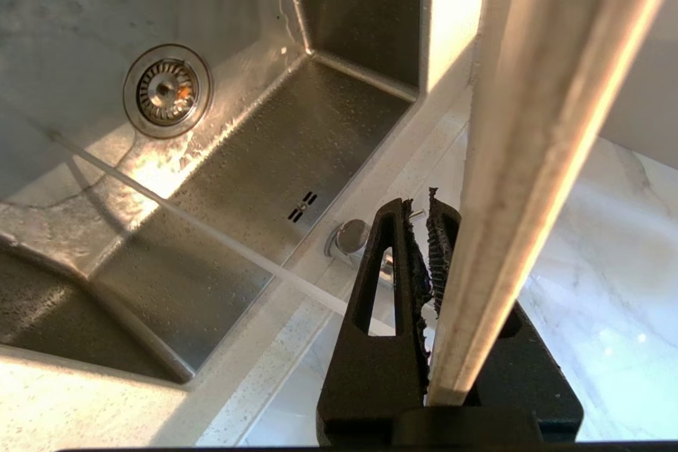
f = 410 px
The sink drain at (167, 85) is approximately 10.7 cm in width.
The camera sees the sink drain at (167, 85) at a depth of 48.2 cm.
